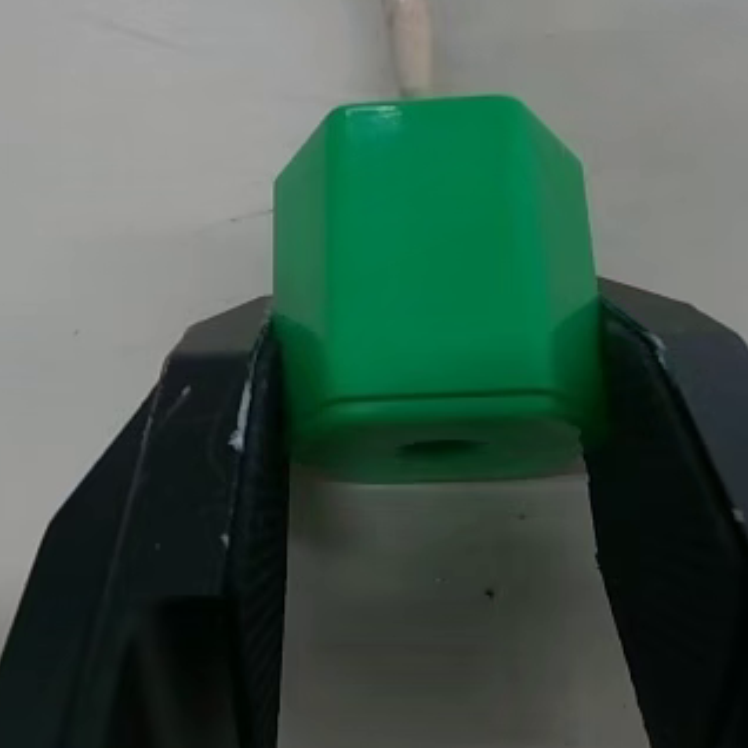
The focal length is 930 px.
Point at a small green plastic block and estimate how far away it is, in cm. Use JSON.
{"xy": [436, 266], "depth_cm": 7.8}
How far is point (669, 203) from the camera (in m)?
0.10
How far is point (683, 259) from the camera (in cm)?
10.1
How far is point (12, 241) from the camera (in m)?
0.10
